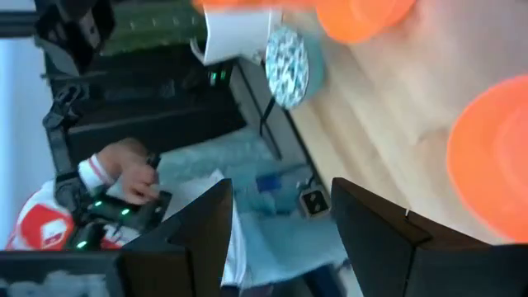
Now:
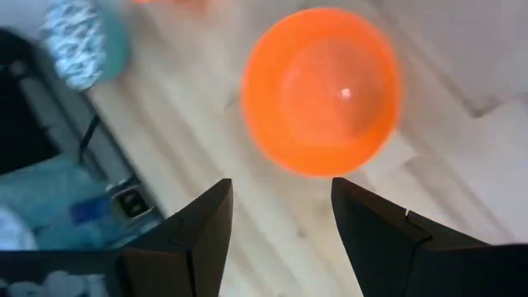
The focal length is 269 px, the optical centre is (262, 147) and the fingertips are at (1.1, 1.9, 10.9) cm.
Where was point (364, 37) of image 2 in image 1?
out of view
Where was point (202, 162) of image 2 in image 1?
[380, 174]
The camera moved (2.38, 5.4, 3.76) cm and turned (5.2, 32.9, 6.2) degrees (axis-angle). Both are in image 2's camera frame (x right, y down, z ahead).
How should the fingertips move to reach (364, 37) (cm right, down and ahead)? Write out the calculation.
In image 1: out of view, so can't triangulate
Estimated depth: about 19.1 cm
Right of the camera = (x - centre x) * depth / focal length = (364 - 262) * 19.1 / 269 = 7.2 cm
Down from the camera = (y - centre y) * depth / focal length = (37 - 147) * 19.1 / 269 = -7.8 cm
Offset = (right, down, depth) - fingertips = (7.2, -7.8, 19.1) - (1.1, 1.9, 10.9) = (6.1, -9.7, 8.2) cm
If I closed now, would that point be between the fingertips? no
